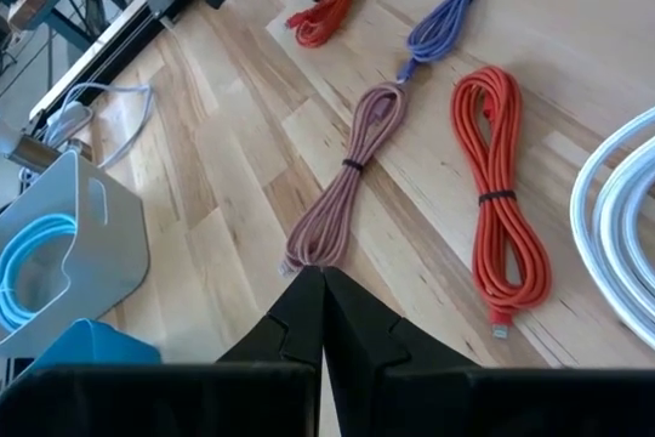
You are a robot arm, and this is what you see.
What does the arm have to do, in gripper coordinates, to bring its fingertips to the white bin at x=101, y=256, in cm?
left: 17.3, down: 8.6, forward: 20.7
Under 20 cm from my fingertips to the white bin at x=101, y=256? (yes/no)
No.
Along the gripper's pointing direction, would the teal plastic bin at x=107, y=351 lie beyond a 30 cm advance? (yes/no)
No.
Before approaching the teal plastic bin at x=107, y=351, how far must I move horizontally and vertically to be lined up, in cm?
left: 14.2, down: 12.6
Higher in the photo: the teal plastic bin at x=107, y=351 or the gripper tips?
The gripper tips.
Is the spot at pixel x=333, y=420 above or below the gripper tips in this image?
Below.
